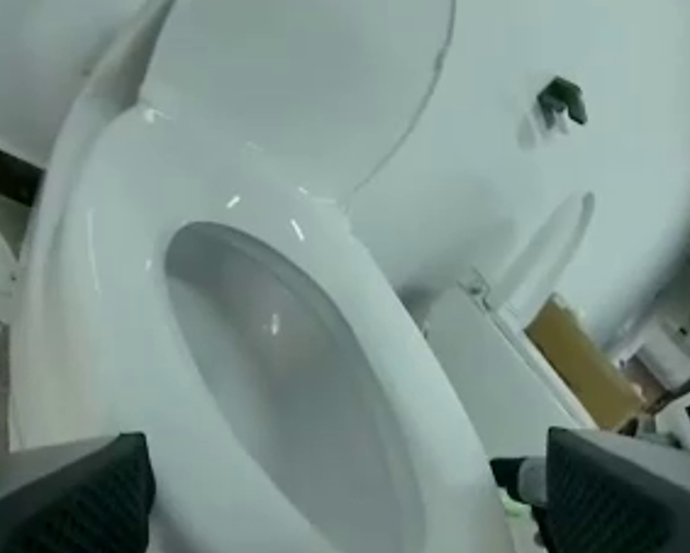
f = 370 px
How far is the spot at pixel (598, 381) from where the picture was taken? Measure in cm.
135.5

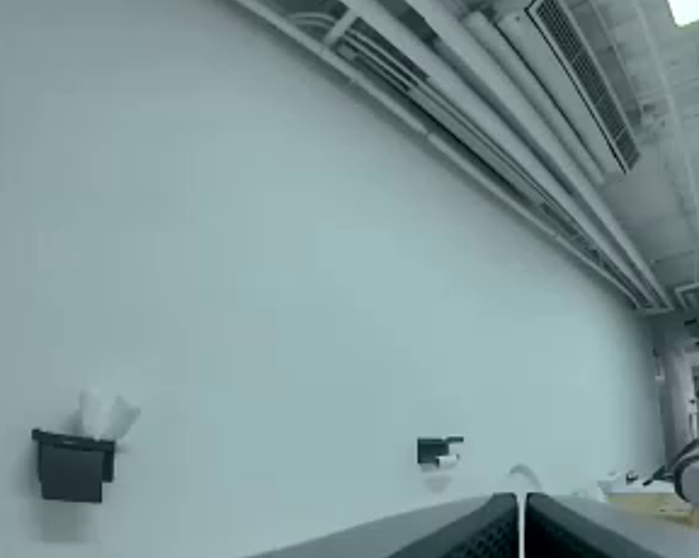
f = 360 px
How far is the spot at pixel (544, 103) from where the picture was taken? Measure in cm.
154.4

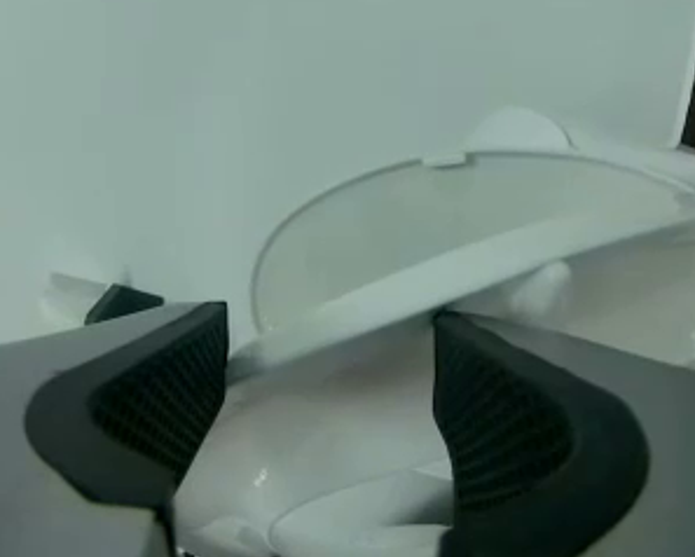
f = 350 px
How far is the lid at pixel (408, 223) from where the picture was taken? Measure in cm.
26.2

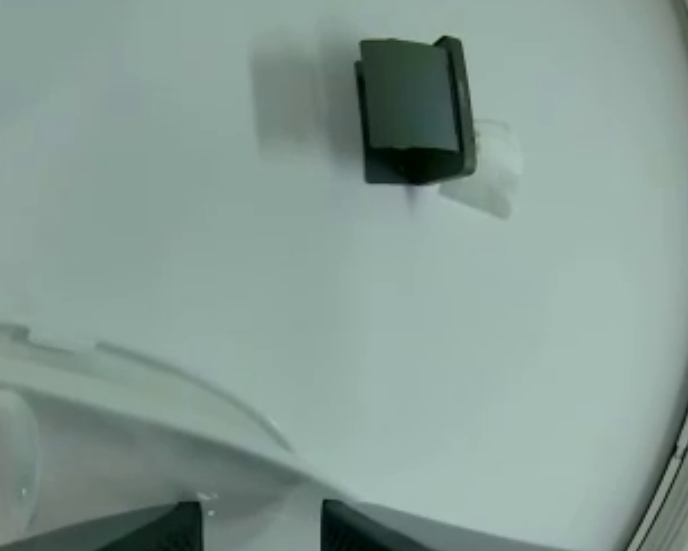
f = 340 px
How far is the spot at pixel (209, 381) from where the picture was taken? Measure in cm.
40.5

